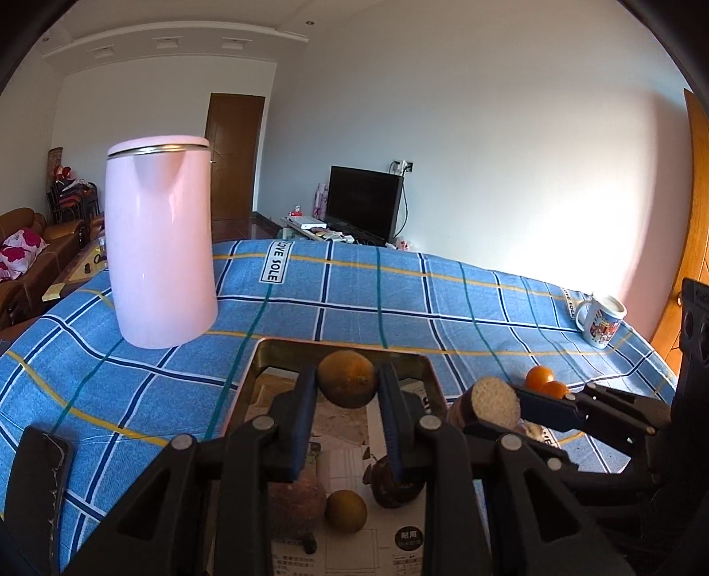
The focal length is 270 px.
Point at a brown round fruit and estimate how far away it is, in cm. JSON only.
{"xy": [347, 384], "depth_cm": 10.9}
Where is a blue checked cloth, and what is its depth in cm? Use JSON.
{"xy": [399, 301], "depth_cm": 39.1}
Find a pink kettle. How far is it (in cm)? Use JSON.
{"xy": [160, 244], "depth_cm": 20.6}
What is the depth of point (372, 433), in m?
0.20
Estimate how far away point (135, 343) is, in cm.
23.2
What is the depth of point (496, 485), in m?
0.06
